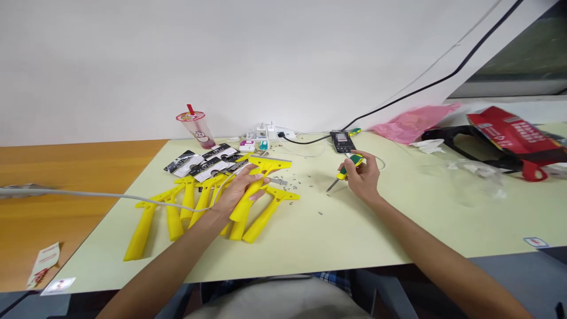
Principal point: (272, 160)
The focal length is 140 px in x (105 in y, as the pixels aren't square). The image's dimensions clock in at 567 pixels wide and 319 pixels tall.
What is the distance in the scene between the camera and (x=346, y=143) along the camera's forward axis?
1.890 feet

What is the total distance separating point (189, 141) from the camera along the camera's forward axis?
72.3 centimetres

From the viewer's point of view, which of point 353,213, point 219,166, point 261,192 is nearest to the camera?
point 261,192

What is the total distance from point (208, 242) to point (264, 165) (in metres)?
0.235

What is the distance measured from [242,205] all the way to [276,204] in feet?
0.391

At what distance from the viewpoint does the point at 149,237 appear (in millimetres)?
336

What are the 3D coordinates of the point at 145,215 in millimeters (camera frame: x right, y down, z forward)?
(-330, 189, 363)

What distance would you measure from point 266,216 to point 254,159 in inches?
7.61

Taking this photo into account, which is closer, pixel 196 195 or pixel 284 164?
pixel 284 164

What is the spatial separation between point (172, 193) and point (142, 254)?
0.178 m

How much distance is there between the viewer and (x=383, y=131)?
0.636 m

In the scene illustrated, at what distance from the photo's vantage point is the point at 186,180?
44.9 cm

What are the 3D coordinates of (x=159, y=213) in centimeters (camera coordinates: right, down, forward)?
(-30.9, 19.3, 38.2)

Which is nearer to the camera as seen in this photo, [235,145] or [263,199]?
[263,199]

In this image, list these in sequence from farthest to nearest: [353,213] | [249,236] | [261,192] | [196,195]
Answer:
[196,195], [353,213], [249,236], [261,192]

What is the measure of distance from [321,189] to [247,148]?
337 mm

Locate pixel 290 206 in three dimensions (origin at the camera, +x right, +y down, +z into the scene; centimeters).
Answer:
(5.1, 16.8, 38.1)

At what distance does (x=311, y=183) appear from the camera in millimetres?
446

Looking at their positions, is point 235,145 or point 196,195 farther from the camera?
point 235,145

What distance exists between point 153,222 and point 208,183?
176mm

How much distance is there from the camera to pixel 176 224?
1.109 ft

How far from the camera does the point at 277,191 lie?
40.5cm

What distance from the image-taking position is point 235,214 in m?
0.285
